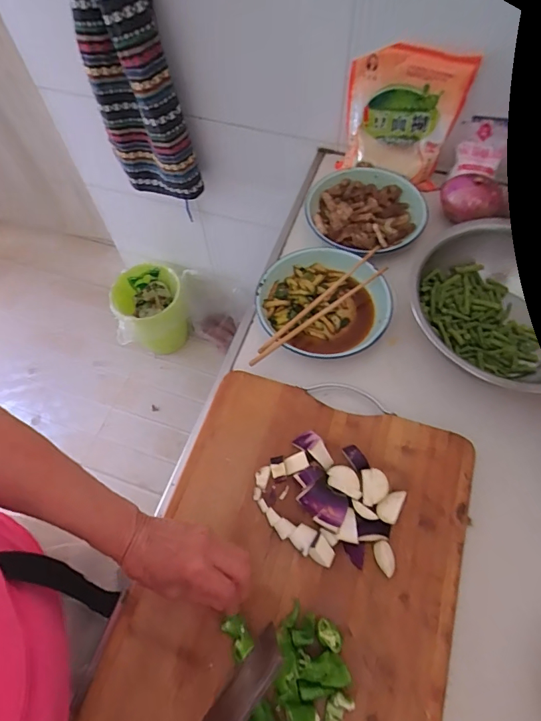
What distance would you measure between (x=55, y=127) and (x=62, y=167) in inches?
6.92

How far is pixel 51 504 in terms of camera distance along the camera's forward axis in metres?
0.35

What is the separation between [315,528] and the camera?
1.544 feet

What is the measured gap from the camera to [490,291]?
2.085 ft

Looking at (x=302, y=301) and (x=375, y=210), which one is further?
(x=375, y=210)

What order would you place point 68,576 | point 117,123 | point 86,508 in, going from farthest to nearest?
1. point 117,123
2. point 68,576
3. point 86,508

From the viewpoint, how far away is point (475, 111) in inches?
26.87

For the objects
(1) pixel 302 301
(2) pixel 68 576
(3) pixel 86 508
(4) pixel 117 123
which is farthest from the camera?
(4) pixel 117 123

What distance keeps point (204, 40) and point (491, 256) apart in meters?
0.58

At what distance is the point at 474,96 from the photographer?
25.91 inches

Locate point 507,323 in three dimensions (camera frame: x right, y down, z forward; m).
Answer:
(0.332, -0.052, 0.612)

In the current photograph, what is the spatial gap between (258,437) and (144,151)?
644 mm

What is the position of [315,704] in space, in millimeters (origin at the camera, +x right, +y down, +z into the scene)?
(42, 319, 404)

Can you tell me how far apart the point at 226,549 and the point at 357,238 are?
0.48 m

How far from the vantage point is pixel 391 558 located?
0.45 m

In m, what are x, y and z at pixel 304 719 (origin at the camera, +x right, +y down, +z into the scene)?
(0.030, 0.322, 0.391)

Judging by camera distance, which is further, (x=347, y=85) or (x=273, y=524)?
(x=347, y=85)

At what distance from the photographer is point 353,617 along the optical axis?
443mm

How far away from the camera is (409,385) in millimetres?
594

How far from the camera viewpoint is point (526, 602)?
1.596ft

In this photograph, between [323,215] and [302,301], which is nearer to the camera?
[302,301]

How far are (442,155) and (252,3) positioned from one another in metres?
0.38

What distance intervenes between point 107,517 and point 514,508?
0.47 metres
